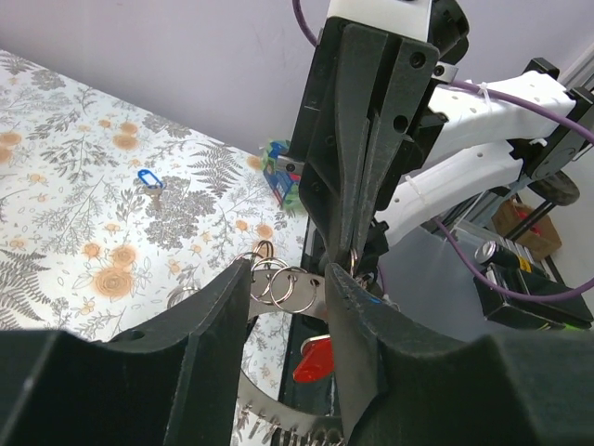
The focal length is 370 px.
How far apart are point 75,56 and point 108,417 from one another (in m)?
0.82

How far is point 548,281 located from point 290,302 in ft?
2.41

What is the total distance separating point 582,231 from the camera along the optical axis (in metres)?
2.35

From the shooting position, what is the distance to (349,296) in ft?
0.34

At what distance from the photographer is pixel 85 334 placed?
0.40 meters

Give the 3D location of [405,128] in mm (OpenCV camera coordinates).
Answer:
(60, -51, 188)

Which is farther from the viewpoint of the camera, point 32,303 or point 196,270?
point 196,270

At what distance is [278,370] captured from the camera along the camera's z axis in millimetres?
453

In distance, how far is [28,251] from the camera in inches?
17.04

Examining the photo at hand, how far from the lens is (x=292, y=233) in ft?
2.05

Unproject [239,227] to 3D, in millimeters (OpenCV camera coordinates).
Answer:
(-80, 1, 589)

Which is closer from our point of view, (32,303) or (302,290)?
(302,290)

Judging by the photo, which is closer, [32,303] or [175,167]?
[32,303]

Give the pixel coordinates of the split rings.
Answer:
[278,282]

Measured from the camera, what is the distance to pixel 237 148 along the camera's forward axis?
73.1 centimetres

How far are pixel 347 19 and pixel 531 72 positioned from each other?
0.33 metres

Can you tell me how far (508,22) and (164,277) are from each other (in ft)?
2.11

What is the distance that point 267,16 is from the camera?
1.951ft
